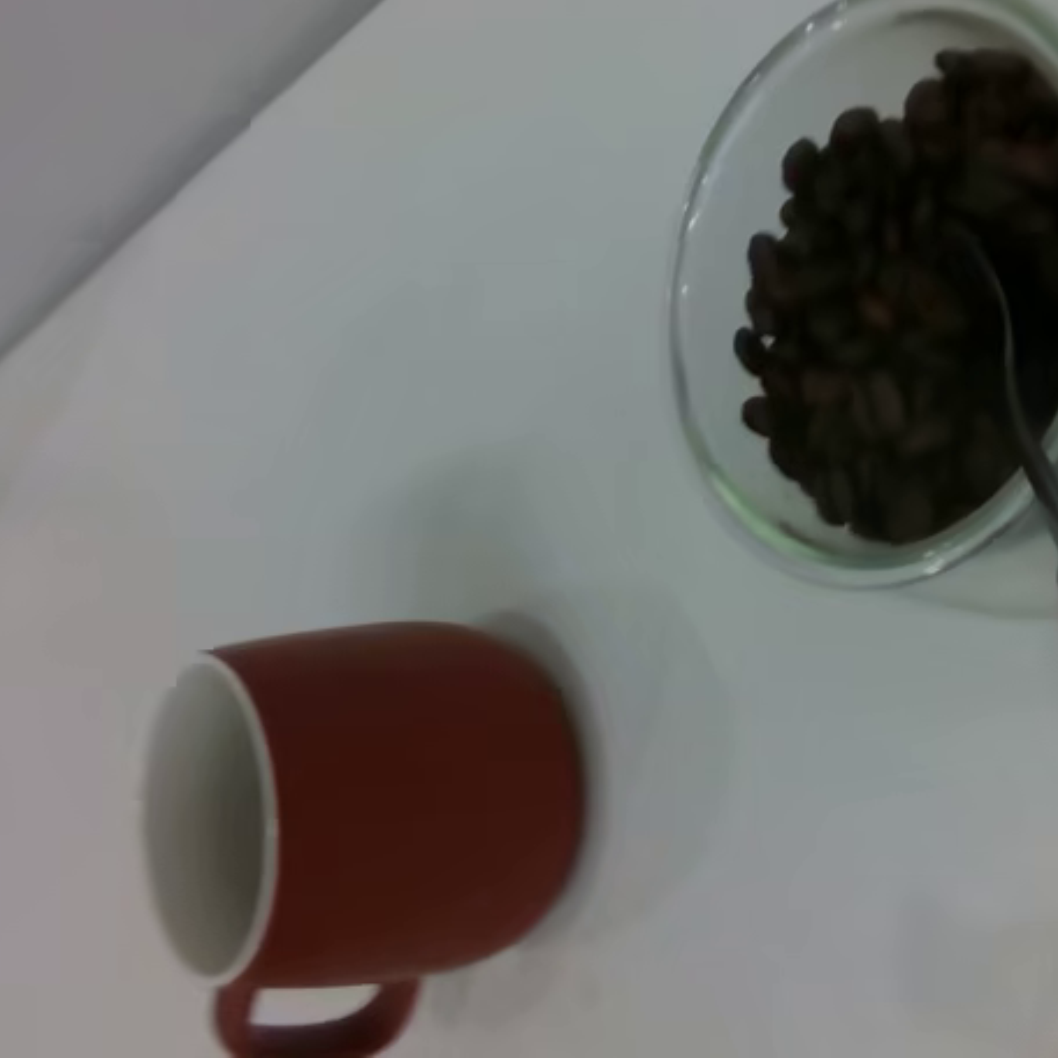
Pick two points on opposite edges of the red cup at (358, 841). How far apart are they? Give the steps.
True size ≈ 11.0 cm
Edges: (150, 869), (582, 811)
Apparent size = sqrt((582 - 150)^2 + (869 - 811)^2) = 436 px
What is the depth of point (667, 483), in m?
0.350
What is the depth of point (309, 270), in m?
0.494
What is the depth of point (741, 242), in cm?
22.9
